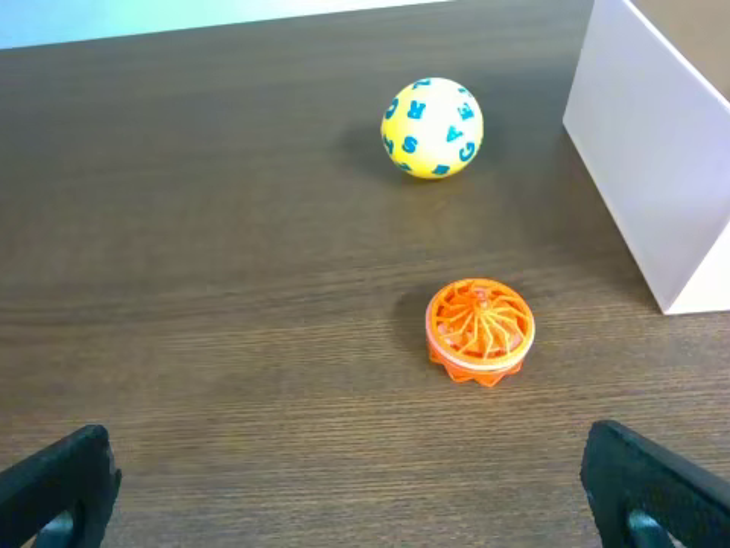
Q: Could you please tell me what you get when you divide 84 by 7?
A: Dividing 84 by 7 gives 12.
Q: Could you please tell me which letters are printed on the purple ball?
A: The ball is yellow, not purple; its letters include R, S, A, E and G.
Q: Please report how much more distance separates the camera from the point at (504, 174) than from the point at (342, 408).
A: 0.107 m.
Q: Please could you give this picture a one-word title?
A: Tabletop
Q: Range to the orange ridged disc at (478, 326)?
A: 0.236 m.
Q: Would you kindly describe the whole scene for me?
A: A yellow ball with blue letters and a round orange object with curved ribs rest on a dark, wood-grained surface. Part of a white box-like object is at the right, and two dark gripper fingers show at the lower corners.
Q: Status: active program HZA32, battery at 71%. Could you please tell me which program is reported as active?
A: HZA32
